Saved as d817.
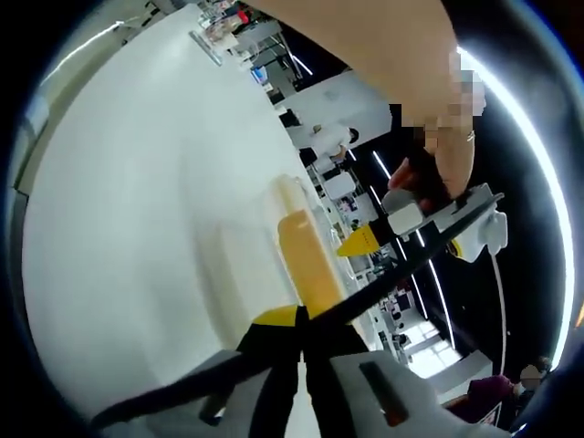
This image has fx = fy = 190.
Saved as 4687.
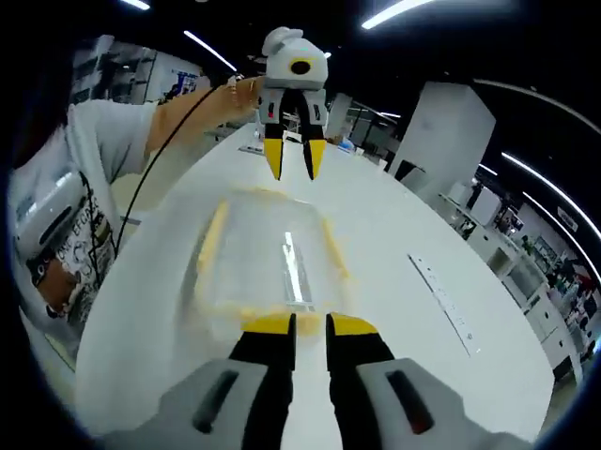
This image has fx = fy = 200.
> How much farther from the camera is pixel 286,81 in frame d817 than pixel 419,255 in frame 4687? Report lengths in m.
2.81
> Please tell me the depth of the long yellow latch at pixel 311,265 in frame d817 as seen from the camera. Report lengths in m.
0.13
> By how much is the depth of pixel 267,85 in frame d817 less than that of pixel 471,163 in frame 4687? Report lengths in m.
1.03
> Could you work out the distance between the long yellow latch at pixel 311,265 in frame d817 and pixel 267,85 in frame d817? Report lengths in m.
1.77
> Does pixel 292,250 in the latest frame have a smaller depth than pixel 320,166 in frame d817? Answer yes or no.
yes
